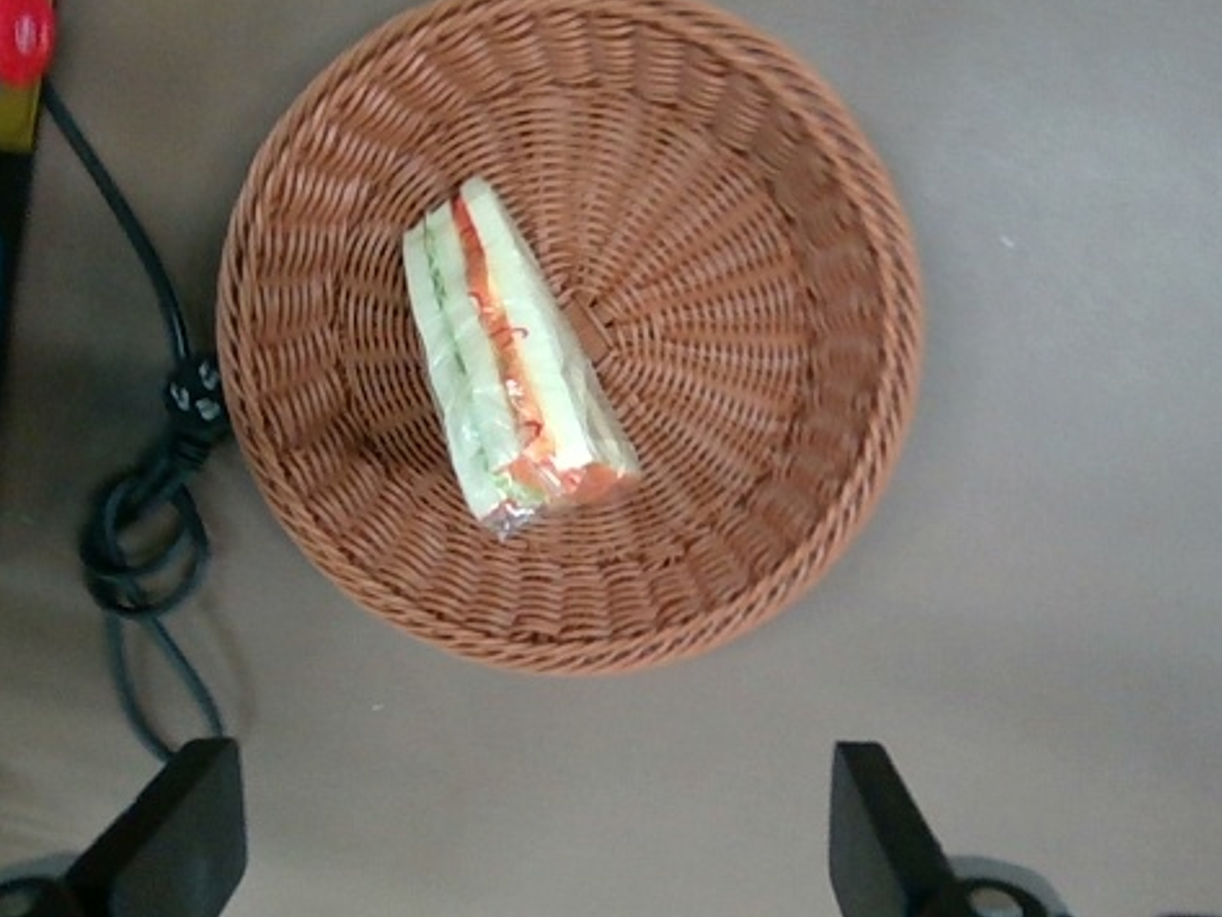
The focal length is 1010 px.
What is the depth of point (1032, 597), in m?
0.494
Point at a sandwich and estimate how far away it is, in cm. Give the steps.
Pixel: (505, 383)
Opposite edges: (432, 388), (564, 322)
Apparent span = sqrt((564 - 432)**2 + (388 - 322)**2) = 148 px
Actual span ~ 5.7 cm
Depth = focal length * actual span / apparent span = 1010 * 5.7 / 148 = 38.9 cm
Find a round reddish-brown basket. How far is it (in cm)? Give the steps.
Pixel: (794, 189)
Opposite edges: (218, 324), (921, 324)
Apparent span = 921 - 218 = 703 px
Actual span ~ 29.1 cm
Depth = focal length * actual span / apparent span = 1010 * 29.1 / 703 = 41.8 cm
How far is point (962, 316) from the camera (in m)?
0.462
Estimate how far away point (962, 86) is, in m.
0.439
